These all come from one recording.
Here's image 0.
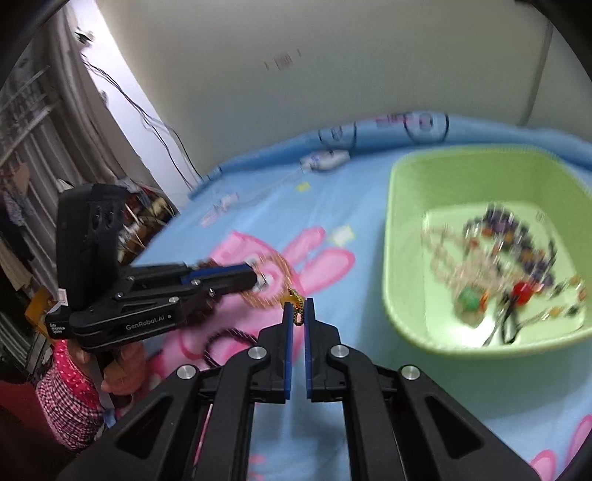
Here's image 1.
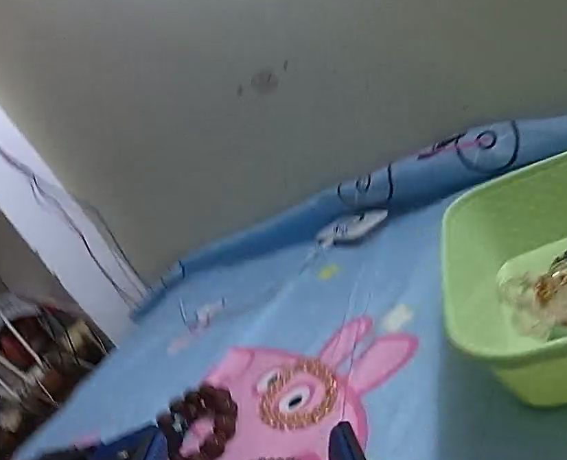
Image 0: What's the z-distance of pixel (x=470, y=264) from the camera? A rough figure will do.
About 123 millimeters.
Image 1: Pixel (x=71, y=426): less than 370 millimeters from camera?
No
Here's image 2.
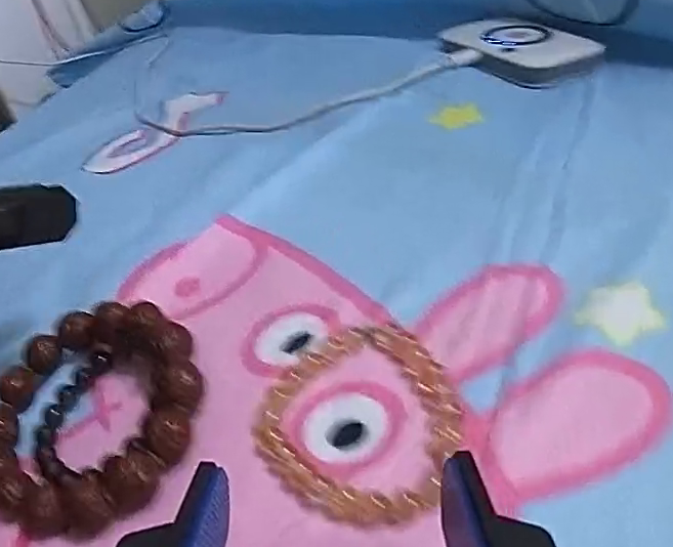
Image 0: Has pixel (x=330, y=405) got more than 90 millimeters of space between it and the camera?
Yes
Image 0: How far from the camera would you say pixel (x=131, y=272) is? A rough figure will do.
Estimated at 163 millimeters.
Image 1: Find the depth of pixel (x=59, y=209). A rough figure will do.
Its depth is about 821 millimeters.
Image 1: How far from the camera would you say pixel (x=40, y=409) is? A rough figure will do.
I'd estimate 707 millimeters.
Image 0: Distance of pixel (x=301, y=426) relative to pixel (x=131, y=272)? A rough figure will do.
Close to 182 millimeters.
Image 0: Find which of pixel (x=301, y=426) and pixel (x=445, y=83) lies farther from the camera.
Pixel (x=445, y=83).
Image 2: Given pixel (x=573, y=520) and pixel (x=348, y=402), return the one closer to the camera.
Pixel (x=573, y=520) is nearer.
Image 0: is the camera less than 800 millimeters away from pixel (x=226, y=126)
Yes
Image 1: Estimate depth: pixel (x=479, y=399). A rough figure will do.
Around 178 millimeters.
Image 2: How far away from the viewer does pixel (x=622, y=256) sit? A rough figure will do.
Estimated at 196 millimeters.
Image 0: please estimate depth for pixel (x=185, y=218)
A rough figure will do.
Its depth is about 528 millimeters.
